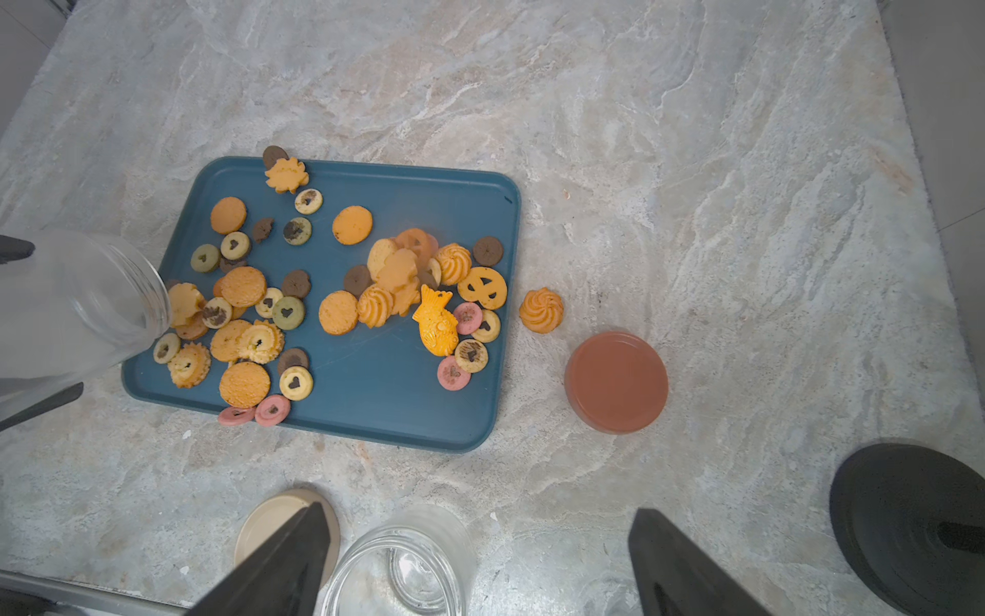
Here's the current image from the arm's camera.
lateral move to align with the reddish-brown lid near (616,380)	Right: 118 mm
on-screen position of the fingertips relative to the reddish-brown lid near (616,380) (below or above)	Below
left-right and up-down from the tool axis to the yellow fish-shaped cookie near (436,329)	Left: 39 mm and down: 53 mm
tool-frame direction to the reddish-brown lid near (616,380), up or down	Down
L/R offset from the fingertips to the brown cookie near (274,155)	Left: 235 mm
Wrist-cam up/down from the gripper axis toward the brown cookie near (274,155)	Up
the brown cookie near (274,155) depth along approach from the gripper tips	370 mm
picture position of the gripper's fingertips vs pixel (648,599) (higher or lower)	Higher
